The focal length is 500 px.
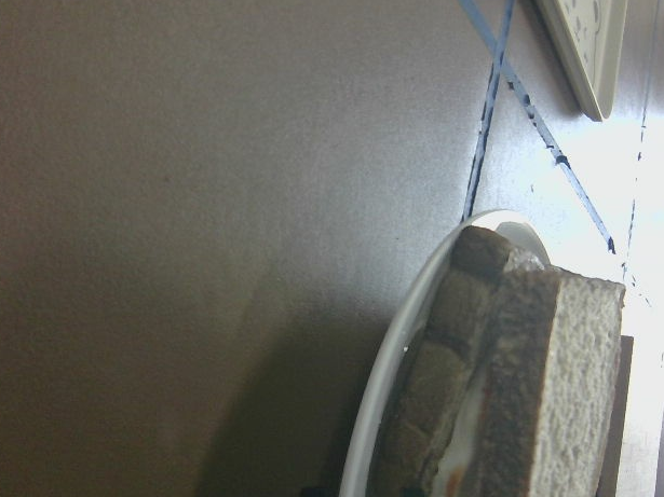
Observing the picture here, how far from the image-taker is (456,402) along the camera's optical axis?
14.6 cm

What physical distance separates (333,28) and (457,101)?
84 millimetres

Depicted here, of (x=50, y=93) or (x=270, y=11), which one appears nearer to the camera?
(x=50, y=93)

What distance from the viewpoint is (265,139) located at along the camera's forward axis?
0.134 m

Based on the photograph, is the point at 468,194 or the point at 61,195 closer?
the point at 61,195

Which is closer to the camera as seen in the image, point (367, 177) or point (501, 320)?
point (501, 320)

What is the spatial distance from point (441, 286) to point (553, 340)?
0.035 meters

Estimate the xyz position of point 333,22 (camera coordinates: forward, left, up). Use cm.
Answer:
(15.2, 0.0, 6.9)

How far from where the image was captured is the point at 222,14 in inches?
4.79

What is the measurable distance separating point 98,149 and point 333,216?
0.243ft

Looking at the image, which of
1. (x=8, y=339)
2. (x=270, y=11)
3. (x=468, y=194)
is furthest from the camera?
(x=468, y=194)

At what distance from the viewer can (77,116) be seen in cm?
9.8

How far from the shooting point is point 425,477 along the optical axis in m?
0.144

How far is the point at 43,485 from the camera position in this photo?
0.097 m

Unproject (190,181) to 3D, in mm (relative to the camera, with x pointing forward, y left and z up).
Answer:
(117, 33, 16)

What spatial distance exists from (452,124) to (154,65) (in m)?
0.140

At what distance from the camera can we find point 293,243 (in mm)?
144

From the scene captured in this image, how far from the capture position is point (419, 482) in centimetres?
14.5

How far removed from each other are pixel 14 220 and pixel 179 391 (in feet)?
0.173

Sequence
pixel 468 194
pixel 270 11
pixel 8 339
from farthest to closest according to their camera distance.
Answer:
pixel 468 194, pixel 270 11, pixel 8 339

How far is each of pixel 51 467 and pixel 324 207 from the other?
95 millimetres

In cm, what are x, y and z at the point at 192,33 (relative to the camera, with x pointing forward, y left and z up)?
(11.6, 3.2, 5.0)

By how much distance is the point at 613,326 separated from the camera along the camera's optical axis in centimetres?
19.1
